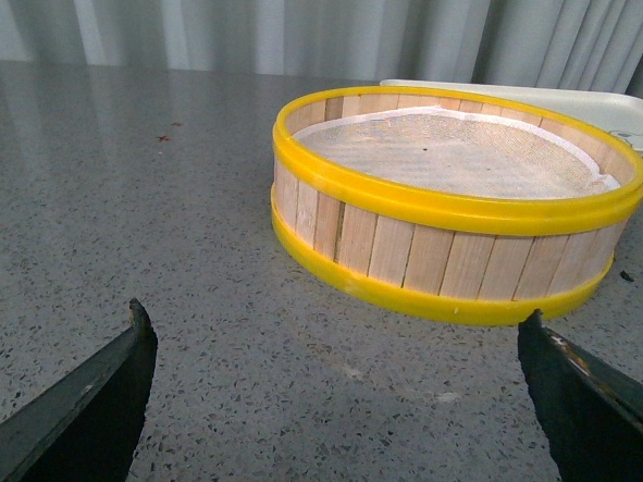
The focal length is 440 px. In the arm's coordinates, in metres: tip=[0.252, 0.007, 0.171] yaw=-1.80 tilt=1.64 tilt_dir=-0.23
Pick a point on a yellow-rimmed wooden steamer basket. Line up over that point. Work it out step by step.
Yellow-rimmed wooden steamer basket: at (421, 252)
Spot straight below the gripper: below the image
Gap right in the image ~ 0.051 m
Gap up in the image ~ 0.097 m
Image right, in the arm's axes = (cos(yaw), sin(yaw)) = (cos(-1.80), sin(-1.80)) = (-0.227, -0.974)
Image up, in the arm's axes = (-sin(yaw), cos(yaw)) = (0.974, -0.227)
Move = gap right * image right + gap up * image up = 0.051 * (-0.227, -0.974) + 0.097 * (0.974, -0.227) = (0.083, -0.072) m
New position = tip + move = (0.252, 0.007) + (0.083, -0.072) = (0.335, -0.065) m
Length of the move = sqrt(0.083**2 + (-0.072)**2) = 0.110 m
Already lined up (within 0.02 m)? 0.110 >= 0.02, so no
